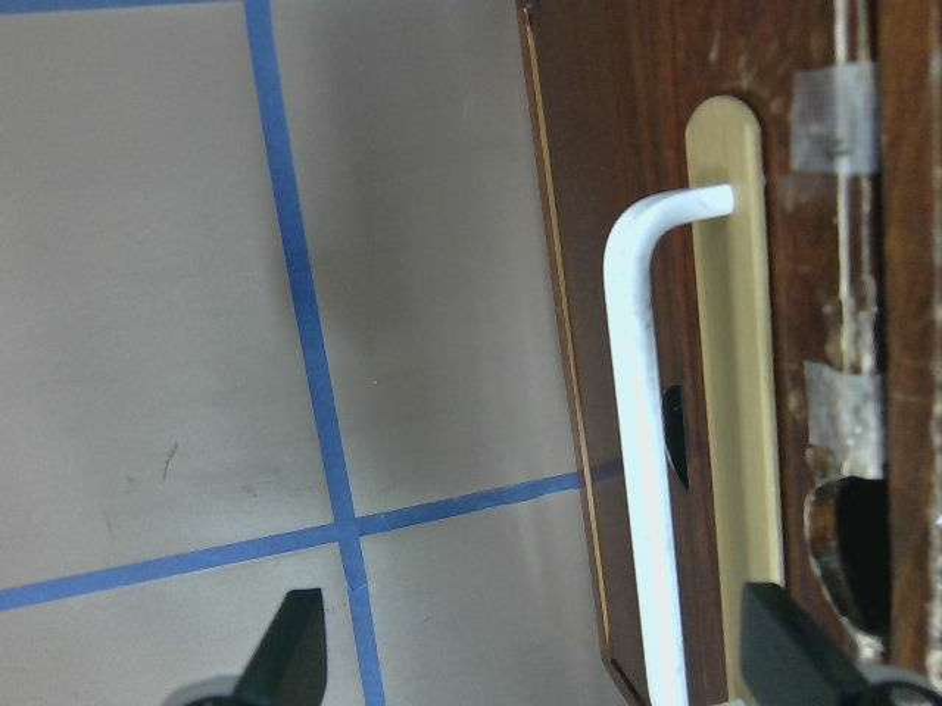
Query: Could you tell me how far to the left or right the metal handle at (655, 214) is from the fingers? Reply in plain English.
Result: Compared with the fingertips, the metal handle at (655, 214) sits off to the side by 3.1cm right.
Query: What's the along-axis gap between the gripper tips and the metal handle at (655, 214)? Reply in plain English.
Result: The approach-axis offset between the TCP and the metal handle at (655, 214) is 1.4cm.
